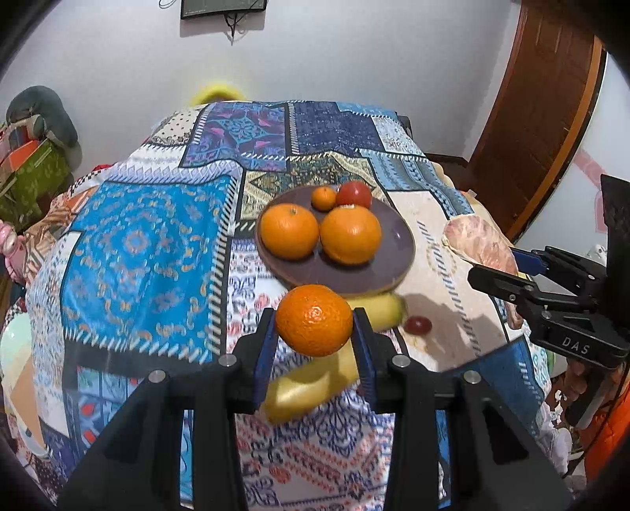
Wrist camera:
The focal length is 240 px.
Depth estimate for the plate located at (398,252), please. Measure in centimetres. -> Approx. 28.2 cm
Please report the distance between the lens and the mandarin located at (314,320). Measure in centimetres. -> Approx. 10.0 cm
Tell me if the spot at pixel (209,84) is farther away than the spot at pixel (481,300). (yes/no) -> Yes
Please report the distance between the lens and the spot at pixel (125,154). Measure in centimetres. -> Approx. 98.4 cm
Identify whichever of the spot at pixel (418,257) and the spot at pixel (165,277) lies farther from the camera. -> The spot at pixel (418,257)
